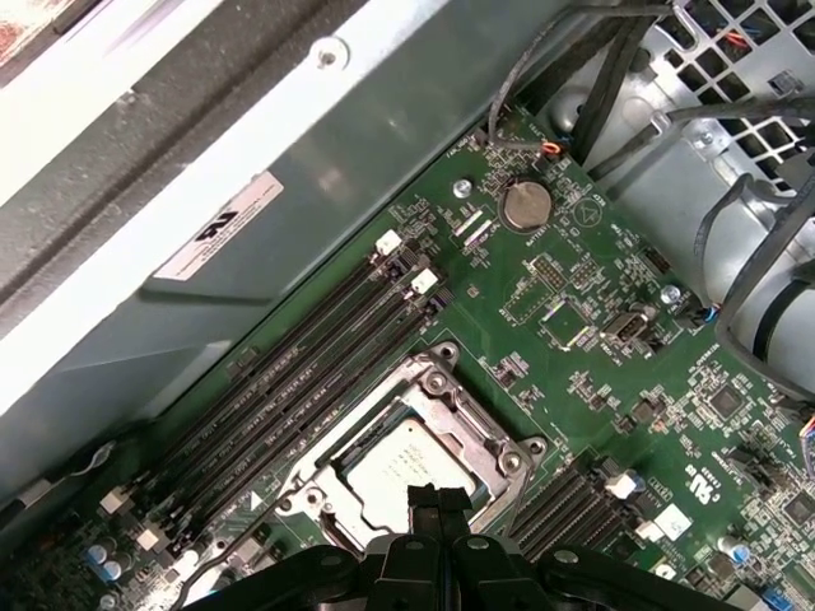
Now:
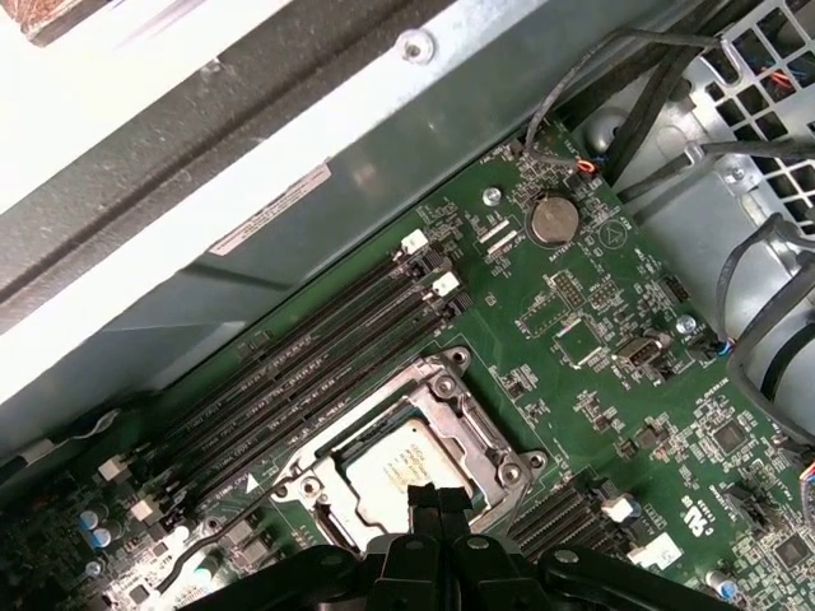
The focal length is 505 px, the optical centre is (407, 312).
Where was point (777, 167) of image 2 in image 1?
[744, 127]
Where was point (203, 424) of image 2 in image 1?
[200, 446]
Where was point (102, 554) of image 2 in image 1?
[115, 586]
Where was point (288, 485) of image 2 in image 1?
[291, 498]
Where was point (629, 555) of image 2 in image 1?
[638, 530]
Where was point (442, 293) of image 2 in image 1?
[422, 290]
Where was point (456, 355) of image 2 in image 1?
[444, 351]
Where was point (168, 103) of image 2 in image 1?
[87, 139]
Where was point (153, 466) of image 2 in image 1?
[155, 494]
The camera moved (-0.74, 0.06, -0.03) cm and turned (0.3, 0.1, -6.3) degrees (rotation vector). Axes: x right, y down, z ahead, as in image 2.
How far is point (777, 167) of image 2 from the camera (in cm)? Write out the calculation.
Same point in image 1: (744, 127)
Lens distortion: small
Corrected for the turn = (744, 127) rotated by (-0.3, -0.1, 6.3) degrees = (760, 168)
Parallax in x = 760 - 777 = -17 px
Pixels from centre = 760 - 407 = 353 px
Depth = (focal length * move right - pixels from centre * move ahead) / parallax = (505 * (-0.74) - 353 * (-0.03)) / (-17) = (-373.7 - (-10.59)) / (-17) = -363.11 / (-17) = 21.4 cm
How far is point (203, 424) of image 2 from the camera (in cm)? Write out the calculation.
Same point in image 1: (200, 446)
Lens distortion: small
Corrected for the turn = (200, 446) rotated by (-0.3, -0.1, 6.3) degrees = (185, 425)
Parallax in x = 185 - 203 = -18 px
Pixels from centre = 185 - 407 = -222 px
Depth = (focal length * move right - pixels from centre * move ahead) / parallax = (505 * (-0.74) - (-222) * (-0.03)) / (-18) = (-373.7 - 6.66) / (-18) = -380.36 / (-18) = 21.1 cm
